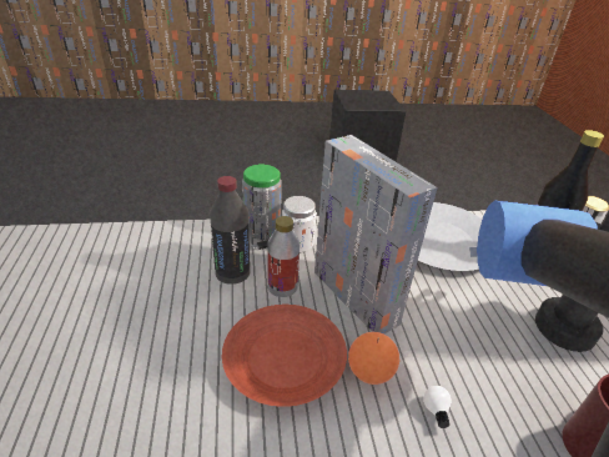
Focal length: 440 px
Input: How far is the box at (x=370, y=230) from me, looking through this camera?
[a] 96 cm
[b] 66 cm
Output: b
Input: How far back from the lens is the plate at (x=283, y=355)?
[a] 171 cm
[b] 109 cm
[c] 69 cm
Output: c
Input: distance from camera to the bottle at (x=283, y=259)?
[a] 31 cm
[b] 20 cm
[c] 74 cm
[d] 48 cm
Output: c
